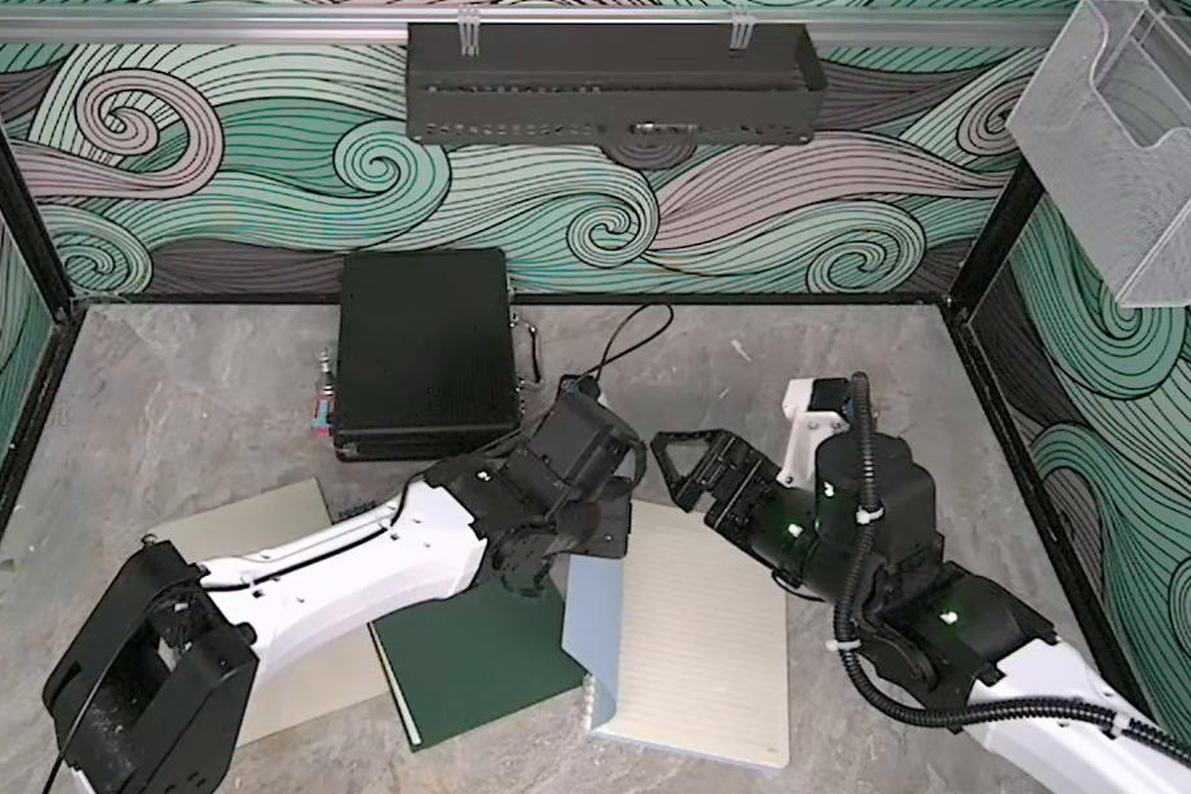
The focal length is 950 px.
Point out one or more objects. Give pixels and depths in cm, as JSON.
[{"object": "black hard case", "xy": [421, 334], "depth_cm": 118.1}]
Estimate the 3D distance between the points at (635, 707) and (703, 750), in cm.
7.2
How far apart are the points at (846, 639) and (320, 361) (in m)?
0.683
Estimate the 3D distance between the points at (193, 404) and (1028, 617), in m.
0.884
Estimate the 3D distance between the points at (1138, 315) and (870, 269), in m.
0.336
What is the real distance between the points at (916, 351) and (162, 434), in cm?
92.3
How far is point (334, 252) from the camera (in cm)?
123.6
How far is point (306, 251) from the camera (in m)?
1.265
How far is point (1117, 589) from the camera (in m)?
0.990
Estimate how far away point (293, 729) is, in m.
0.869
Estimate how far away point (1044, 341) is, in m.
1.119
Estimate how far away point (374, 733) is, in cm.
88.3
